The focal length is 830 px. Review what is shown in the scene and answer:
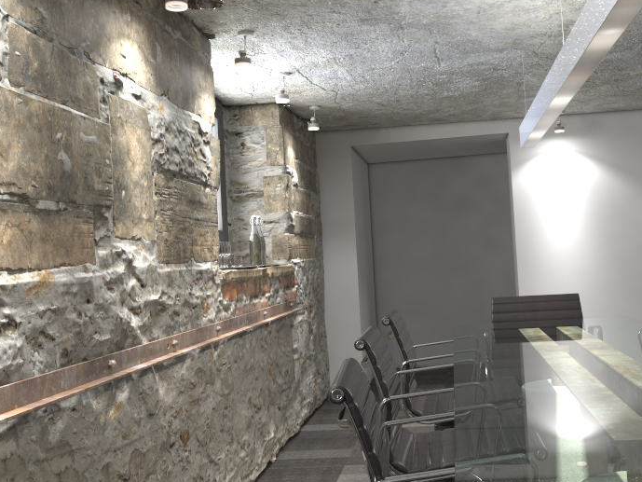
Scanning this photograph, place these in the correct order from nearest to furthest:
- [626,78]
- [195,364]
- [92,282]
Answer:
[92,282]
[195,364]
[626,78]

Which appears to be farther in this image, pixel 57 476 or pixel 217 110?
pixel 217 110

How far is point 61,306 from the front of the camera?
7.45 feet

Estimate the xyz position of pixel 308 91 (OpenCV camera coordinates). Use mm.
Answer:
(-75, -937, 5185)

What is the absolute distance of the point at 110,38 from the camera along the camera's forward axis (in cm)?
272

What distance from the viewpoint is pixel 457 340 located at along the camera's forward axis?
3.58m

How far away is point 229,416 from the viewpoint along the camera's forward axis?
3.81 metres

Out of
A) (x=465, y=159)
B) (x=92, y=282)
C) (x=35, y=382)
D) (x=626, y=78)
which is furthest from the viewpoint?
(x=465, y=159)

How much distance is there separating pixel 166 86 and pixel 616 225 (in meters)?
4.38

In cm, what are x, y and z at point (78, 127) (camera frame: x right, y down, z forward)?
(-70, -33, 244)

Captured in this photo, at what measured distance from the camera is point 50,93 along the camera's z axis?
2.30m

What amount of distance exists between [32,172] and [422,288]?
6139 millimetres

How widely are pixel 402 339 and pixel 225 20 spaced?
5.16 ft

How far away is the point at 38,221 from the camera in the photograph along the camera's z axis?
86.6 inches

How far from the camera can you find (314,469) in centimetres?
439

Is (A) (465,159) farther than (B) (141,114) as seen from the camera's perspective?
Yes

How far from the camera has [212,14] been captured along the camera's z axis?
349 cm

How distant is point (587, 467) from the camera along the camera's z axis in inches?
55.7

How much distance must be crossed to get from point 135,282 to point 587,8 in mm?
1664

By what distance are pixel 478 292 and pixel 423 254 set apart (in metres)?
0.65

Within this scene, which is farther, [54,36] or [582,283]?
[582,283]

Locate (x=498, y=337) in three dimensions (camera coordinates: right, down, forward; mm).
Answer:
(776, 425, 3588)

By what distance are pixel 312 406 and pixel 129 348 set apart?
3.28 m
